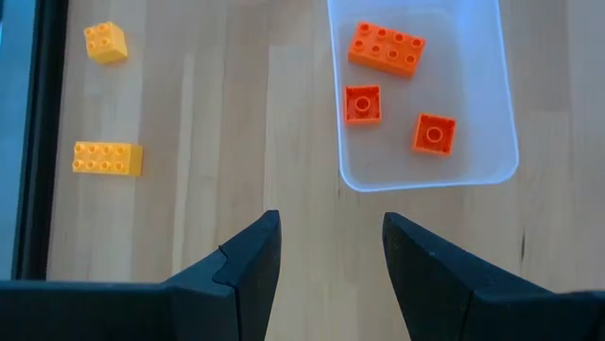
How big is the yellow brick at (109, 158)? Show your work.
Actual size ≈ 6.9 cm
Opposite edges: (74, 156), (141, 160)
Size in the image = √((141 - 74)² + (160 - 156)²) = 67 px
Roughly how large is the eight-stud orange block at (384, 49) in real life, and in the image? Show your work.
Actual size ≈ 6.5 cm
Opposite edges: (352, 40), (420, 59)
Size in the image = √((420 - 352)² + (59 - 40)²) = 71 px
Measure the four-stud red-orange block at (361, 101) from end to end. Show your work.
Actual size ≈ 3.6 cm
Opposite edges: (361, 86), (363, 123)
Size in the image = √((363 - 361)² + (123 - 86)²) = 37 px
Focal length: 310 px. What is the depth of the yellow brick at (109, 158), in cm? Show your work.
Depth = focal length · actual size / size in the image = 310 · 6.9 / 67 = 31.9 cm
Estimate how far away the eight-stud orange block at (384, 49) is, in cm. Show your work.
Depth = focal length · actual size / size in the image = 310 · 6.5 / 71 = 28.4 cm
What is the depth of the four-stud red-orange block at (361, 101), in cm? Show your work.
Depth = focal length · actual size / size in the image = 310 · 3.6 / 37 = 30.2 cm
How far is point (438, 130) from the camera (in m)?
0.270
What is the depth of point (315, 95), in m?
0.308
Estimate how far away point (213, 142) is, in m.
0.318
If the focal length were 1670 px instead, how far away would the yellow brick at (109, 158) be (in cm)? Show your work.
Depth = focal length · actual size / size in the image = 1670 · 6.9 / 67 = 172.0 cm
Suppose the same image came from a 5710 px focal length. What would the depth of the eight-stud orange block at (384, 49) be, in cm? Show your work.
Depth = focal length · actual size / size in the image = 5710 · 6.5 / 71 = 522.7 cm
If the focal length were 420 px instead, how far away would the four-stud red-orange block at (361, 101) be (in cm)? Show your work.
Depth = focal length · actual size / size in the image = 420 · 3.6 / 37 = 40.9 cm
